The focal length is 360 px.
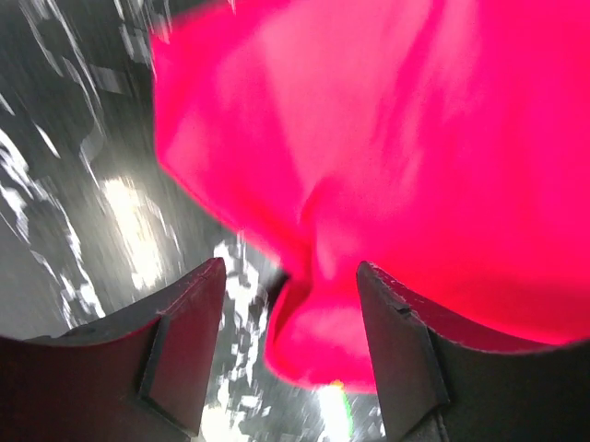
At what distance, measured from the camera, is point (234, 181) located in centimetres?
20.7

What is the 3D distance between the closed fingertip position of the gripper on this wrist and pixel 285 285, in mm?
106

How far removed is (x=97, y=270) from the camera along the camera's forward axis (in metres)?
0.224

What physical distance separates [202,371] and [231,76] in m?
0.151

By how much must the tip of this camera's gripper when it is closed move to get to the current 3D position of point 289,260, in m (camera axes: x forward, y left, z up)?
(0.076, 0.003, -0.003)

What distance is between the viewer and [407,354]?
9.0 cm

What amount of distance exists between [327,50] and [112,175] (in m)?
0.144

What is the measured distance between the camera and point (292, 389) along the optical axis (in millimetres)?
276

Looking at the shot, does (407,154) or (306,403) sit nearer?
(407,154)

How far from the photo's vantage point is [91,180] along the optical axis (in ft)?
0.691

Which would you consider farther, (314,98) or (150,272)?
(150,272)

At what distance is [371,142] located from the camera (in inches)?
8.40

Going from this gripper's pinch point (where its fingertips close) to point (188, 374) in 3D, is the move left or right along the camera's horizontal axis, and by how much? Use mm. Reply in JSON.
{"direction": "left", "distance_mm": 28}

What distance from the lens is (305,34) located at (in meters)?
0.197

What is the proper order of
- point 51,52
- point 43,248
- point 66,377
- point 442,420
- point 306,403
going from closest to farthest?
point 66,377, point 442,420, point 51,52, point 43,248, point 306,403

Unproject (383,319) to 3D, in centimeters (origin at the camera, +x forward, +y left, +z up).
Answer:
(11.3, -2.7, -3.0)

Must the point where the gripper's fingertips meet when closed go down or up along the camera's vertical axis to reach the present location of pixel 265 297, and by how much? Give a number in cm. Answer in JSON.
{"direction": "down", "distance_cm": 3.2}

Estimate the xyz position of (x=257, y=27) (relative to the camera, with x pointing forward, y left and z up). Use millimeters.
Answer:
(194, 21, 107)

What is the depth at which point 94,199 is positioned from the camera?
8.40 inches

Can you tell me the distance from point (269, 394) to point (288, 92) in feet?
0.714

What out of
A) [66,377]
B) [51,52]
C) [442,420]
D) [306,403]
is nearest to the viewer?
[66,377]

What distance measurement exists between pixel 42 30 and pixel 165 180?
0.319ft

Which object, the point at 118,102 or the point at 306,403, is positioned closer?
the point at 118,102

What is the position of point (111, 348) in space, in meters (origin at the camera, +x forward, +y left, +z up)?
(0.059, 0.031, -0.021)

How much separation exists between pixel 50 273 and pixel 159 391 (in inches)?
7.28

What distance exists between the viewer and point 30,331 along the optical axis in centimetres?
22.5

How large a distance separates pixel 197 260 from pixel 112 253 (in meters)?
0.052
